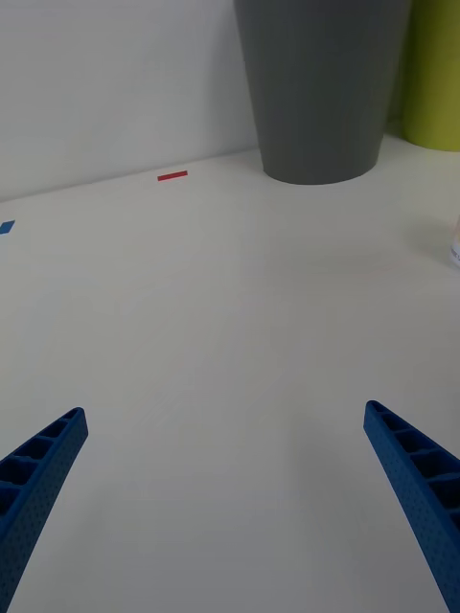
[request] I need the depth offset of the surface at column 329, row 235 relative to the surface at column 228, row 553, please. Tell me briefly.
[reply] 21.2cm, approximately.
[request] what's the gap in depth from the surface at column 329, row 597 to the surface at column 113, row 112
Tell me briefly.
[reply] About 38.5cm.
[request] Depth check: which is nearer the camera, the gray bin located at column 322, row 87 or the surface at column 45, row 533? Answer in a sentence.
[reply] The surface at column 45, row 533 sits closer.
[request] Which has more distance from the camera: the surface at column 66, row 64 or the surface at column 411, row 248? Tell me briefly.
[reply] Probably the surface at column 66, row 64.
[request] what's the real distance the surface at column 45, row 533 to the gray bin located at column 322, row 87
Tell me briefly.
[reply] roughly 45.2cm
